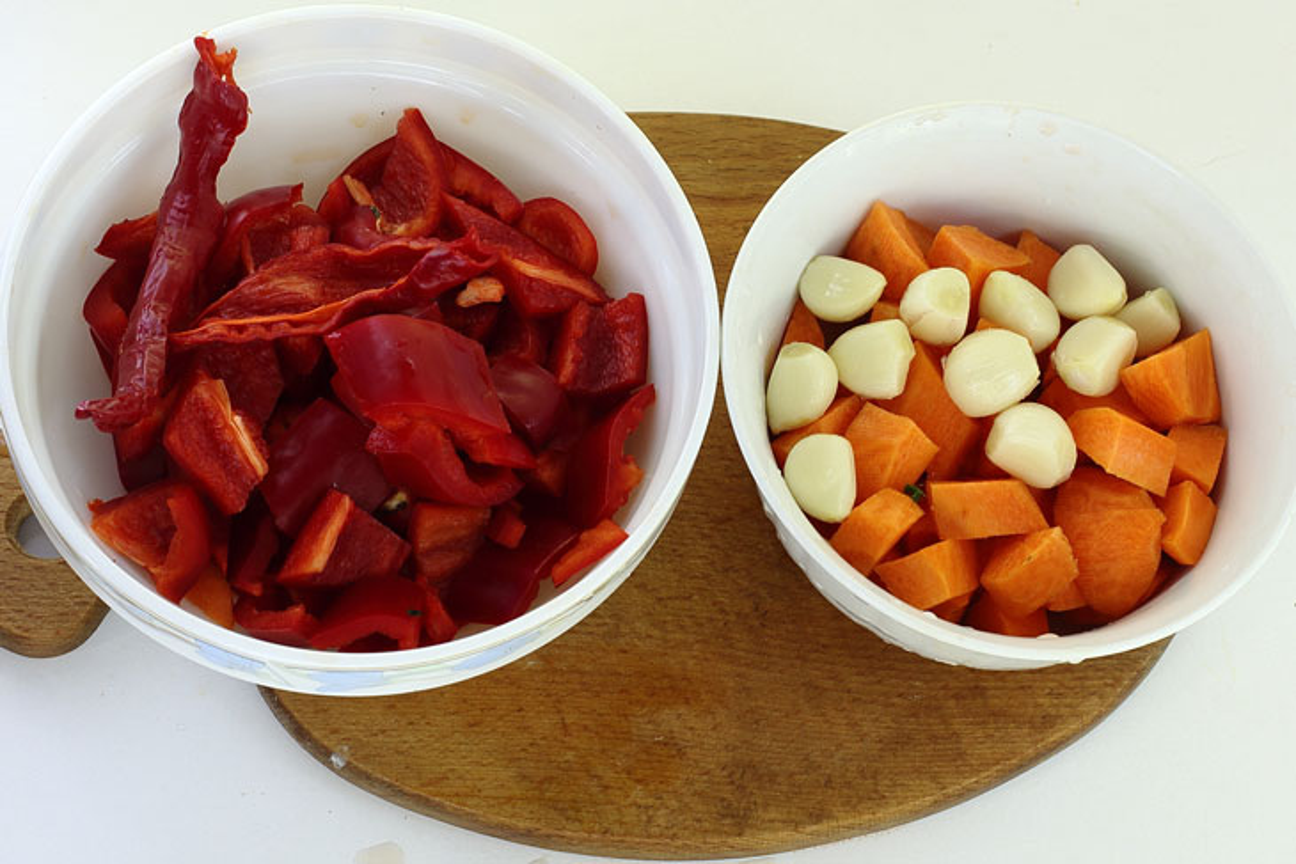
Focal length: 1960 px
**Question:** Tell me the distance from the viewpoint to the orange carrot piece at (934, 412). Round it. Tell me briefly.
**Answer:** About 54 centimetres.

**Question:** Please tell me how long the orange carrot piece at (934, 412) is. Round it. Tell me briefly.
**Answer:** Roughly 4 centimetres.

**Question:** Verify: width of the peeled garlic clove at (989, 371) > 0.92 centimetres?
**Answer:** Yes.

